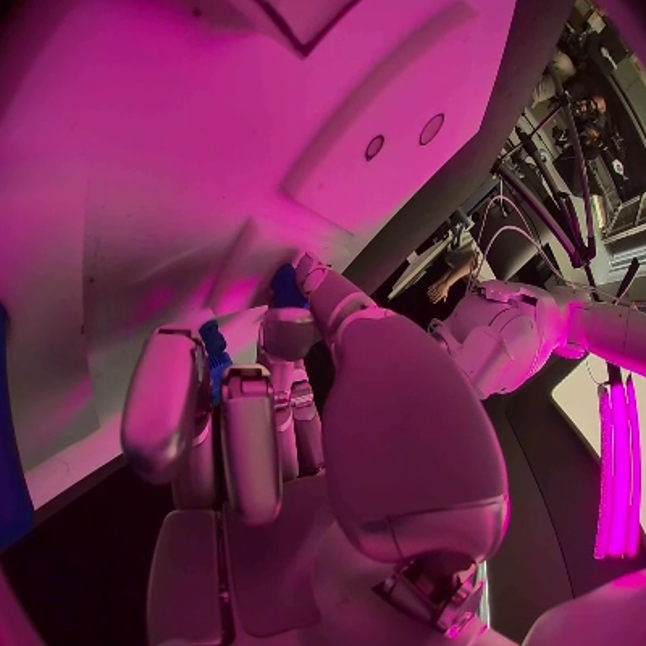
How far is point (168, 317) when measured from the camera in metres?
0.09

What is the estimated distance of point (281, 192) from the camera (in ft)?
0.30

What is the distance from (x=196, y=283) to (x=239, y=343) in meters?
0.10

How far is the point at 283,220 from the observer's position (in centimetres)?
10.3

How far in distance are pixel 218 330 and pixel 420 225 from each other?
365mm

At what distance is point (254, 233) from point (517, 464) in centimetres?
219.8

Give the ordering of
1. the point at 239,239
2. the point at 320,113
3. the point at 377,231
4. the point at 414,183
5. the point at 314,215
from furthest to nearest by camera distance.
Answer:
the point at 377,231, the point at 414,183, the point at 314,215, the point at 239,239, the point at 320,113

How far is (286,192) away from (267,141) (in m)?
0.03

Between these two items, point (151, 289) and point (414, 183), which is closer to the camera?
point (151, 289)

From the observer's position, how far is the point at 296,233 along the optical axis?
0.381 feet

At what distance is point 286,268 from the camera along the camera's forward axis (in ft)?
0.41

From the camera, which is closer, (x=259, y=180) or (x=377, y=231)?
(x=259, y=180)

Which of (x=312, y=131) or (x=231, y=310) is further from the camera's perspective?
(x=231, y=310)

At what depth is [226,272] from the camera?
9.9 cm

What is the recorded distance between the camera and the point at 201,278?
0.09m

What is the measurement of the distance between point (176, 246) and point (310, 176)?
57 mm

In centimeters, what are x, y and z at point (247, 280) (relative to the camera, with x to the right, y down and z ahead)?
(-4.0, -1.9, 11.2)

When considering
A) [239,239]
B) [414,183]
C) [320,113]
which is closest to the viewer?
[320,113]

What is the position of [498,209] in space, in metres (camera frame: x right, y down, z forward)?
(1.088, -0.604, 1.038)

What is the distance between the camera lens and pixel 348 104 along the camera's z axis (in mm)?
70

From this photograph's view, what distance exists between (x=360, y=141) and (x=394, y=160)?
42mm

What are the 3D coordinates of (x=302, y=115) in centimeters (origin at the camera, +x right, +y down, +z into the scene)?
(-0.8, -6.0, 6.6)

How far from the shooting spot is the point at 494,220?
41.87 inches
